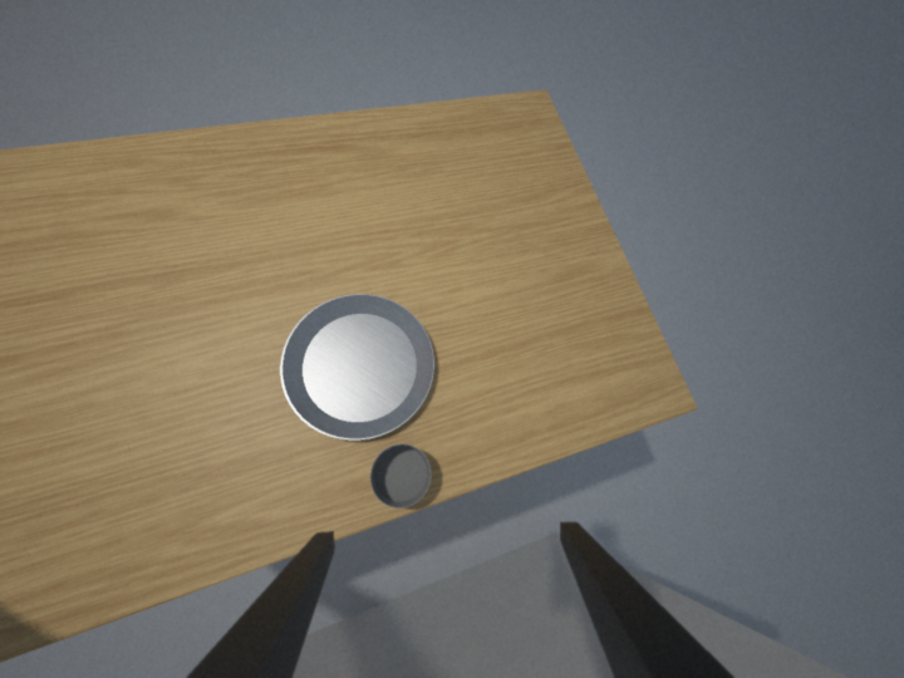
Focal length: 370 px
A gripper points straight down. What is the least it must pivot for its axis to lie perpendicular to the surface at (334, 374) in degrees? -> roughly 0°
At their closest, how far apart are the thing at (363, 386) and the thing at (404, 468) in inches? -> roughly 0.6 inches
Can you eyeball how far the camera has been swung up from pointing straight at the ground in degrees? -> roughly 19°
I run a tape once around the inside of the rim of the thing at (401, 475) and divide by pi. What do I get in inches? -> roughly 2.5 inches
